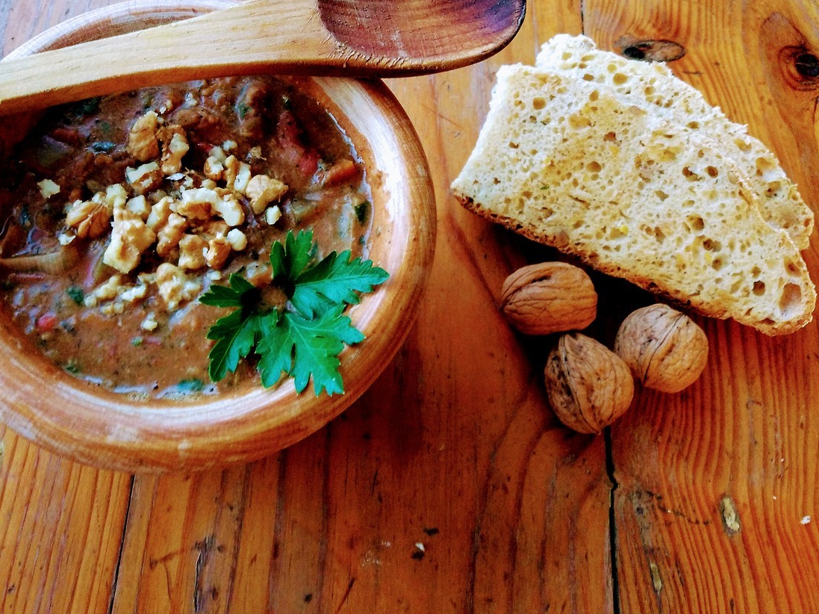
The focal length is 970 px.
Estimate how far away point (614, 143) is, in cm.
37.1
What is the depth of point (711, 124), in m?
0.39
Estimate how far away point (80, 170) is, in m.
0.35
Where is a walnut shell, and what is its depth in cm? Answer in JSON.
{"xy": [587, 384], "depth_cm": 35.5}
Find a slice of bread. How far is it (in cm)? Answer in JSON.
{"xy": [690, 116], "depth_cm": 39.2}
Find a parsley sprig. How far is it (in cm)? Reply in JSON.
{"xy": [292, 317], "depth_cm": 31.6}
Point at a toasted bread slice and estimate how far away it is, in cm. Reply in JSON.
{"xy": [632, 200], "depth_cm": 37.5}
